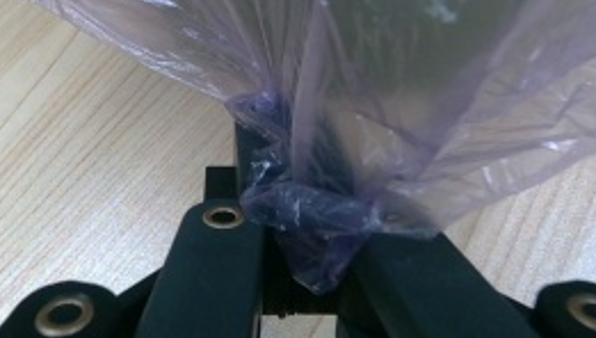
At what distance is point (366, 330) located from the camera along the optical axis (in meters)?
0.08

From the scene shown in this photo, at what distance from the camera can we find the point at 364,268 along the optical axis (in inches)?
2.92

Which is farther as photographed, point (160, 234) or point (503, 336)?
point (160, 234)

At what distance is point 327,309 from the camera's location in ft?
0.28

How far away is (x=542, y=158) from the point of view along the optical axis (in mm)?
108

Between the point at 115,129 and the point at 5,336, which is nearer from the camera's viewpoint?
the point at 5,336

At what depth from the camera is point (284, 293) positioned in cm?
8.3

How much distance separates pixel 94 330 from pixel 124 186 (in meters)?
0.10

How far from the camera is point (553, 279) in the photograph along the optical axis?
0.402ft

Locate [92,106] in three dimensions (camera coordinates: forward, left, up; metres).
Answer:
(0.160, 0.070, 0.021)

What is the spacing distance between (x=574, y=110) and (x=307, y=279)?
0.225ft

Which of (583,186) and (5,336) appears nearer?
(5,336)

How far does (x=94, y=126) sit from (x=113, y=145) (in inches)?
0.43

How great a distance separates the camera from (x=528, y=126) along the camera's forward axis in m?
0.10

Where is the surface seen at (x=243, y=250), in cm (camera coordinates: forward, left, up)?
(6.8, 0.8, -1.1)

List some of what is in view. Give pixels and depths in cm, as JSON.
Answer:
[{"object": "bag", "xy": [302, 227], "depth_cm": 7.8}]

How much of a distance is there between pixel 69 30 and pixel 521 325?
179 mm

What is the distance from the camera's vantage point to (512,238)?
0.13 m
